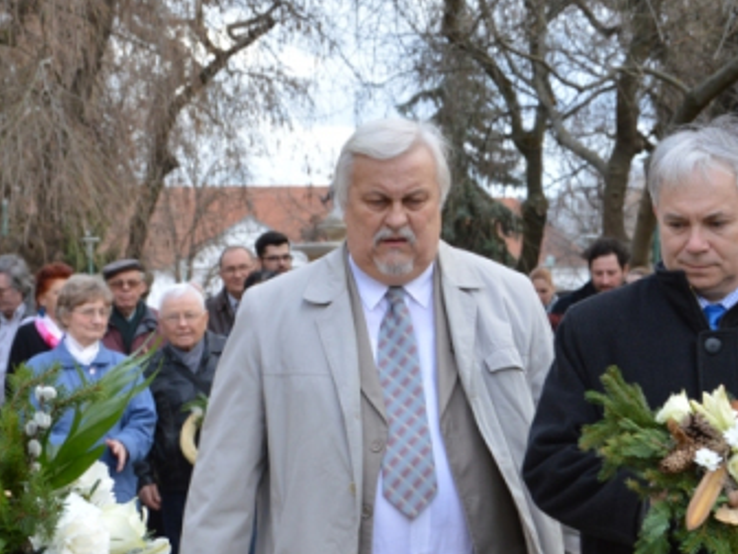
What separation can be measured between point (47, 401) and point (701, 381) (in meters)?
1.44

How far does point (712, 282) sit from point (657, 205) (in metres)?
0.22

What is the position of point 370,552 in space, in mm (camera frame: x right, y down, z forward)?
(3, 651, 3542)

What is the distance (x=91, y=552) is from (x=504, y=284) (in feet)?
4.85

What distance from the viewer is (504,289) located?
3.94m

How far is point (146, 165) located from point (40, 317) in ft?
16.6

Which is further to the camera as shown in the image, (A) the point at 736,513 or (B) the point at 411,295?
(B) the point at 411,295

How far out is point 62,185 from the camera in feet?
38.1

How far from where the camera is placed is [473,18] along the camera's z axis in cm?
1073

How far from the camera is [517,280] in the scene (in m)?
3.96

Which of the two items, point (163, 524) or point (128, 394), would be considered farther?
point (163, 524)

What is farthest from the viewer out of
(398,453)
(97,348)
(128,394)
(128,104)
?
(128,104)

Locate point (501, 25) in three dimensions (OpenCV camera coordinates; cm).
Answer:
(123, -233, 1426)

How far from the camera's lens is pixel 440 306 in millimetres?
3827

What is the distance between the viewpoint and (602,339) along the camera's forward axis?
11.5 feet

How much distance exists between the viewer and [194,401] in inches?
295

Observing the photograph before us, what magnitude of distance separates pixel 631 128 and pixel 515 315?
14.0 meters

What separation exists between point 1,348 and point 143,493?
145cm

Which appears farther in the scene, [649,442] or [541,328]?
[541,328]

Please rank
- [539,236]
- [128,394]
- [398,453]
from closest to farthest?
[128,394], [398,453], [539,236]

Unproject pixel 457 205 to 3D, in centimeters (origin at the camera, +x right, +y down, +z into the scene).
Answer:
(182, -146, 3132)

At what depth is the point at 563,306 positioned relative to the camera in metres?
9.76

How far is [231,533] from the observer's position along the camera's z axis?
363cm
